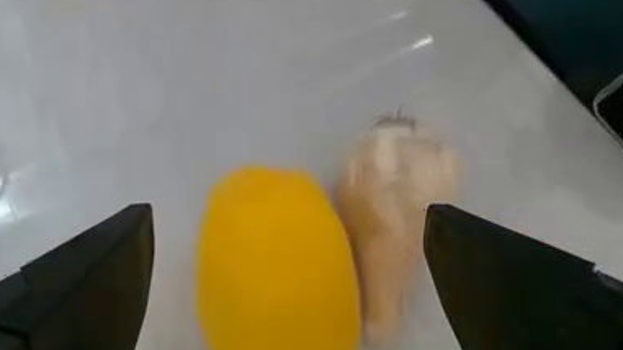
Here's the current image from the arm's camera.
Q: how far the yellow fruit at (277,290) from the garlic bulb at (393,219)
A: 4.4 cm
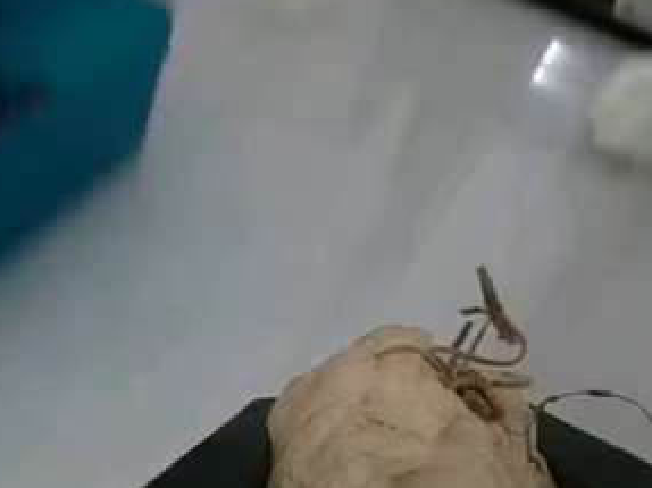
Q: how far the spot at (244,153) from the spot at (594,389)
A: 19.3 cm
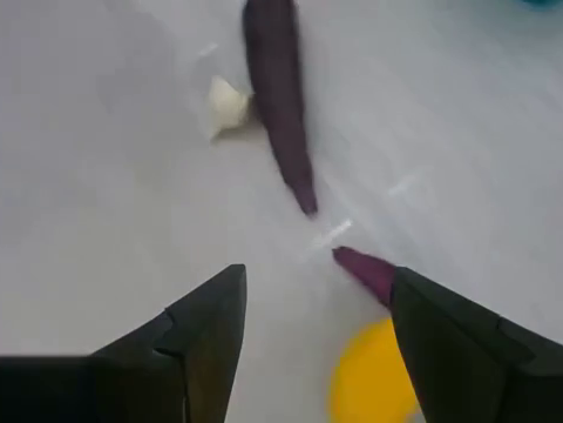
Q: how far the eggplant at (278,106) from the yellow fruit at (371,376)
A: 16.8 cm
